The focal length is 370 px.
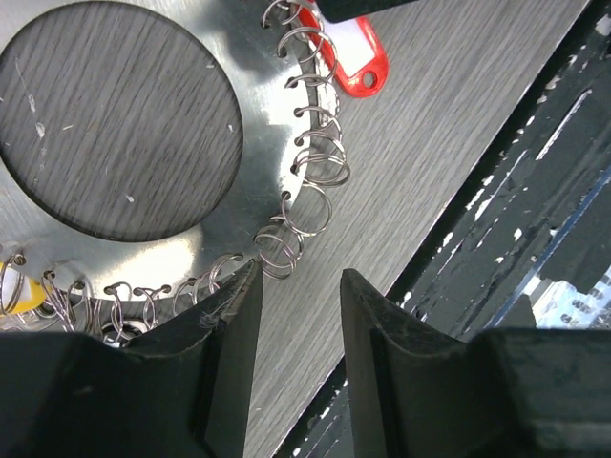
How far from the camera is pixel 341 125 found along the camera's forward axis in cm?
15.7

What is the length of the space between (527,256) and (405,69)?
0.12 metres

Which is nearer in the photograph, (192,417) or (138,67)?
(192,417)

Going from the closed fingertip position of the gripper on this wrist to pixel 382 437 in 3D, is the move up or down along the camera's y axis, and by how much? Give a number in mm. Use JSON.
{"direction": "down", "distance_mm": 25}

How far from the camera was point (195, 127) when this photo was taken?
0.15 metres

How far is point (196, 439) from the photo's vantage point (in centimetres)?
7.1

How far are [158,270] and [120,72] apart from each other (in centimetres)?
7.9

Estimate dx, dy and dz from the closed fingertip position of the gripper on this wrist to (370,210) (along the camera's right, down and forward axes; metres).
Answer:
(0.033, -0.026, 0.024)

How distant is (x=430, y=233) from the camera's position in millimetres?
187

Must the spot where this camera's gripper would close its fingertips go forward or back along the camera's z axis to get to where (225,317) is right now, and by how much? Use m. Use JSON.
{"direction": "back", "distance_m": 0.058}

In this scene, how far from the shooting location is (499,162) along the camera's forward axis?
18.0cm

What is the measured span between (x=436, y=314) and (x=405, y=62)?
12.9 cm

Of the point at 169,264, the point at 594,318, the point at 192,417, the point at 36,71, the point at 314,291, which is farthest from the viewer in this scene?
the point at 594,318

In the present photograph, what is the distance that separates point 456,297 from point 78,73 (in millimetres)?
199

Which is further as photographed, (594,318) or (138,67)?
(594,318)

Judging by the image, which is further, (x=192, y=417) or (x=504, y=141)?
(x=504, y=141)

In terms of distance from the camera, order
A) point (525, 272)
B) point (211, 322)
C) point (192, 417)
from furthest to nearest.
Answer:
1. point (525, 272)
2. point (211, 322)
3. point (192, 417)

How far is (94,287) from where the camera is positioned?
157 millimetres

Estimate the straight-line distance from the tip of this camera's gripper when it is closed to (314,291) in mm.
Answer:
35

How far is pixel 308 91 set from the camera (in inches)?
5.91

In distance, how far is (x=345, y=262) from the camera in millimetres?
180

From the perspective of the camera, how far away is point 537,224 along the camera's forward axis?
7.78 inches

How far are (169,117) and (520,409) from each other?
14.4 cm

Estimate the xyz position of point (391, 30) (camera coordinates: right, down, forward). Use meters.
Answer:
(0.035, -0.081, 0.149)

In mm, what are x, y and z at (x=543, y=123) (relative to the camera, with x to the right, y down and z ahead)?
(115, -52, 178)

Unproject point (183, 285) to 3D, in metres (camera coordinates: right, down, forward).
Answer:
(-0.054, 0.024, 0.165)

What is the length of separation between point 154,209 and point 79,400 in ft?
0.41
